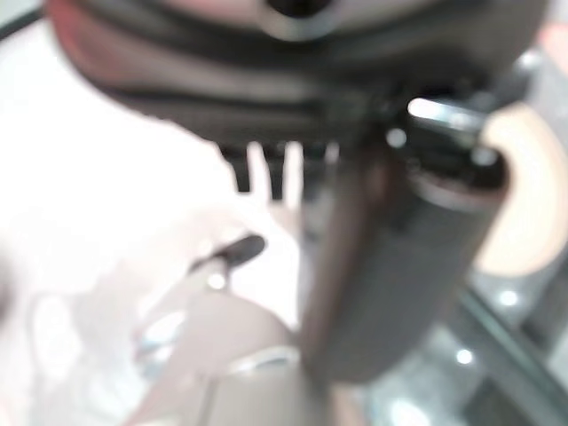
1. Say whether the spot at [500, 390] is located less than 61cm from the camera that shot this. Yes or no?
Yes.
